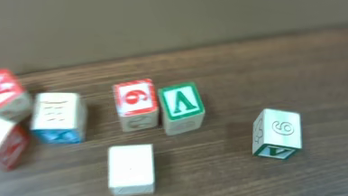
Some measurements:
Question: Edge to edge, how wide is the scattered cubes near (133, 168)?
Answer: 0.034 m

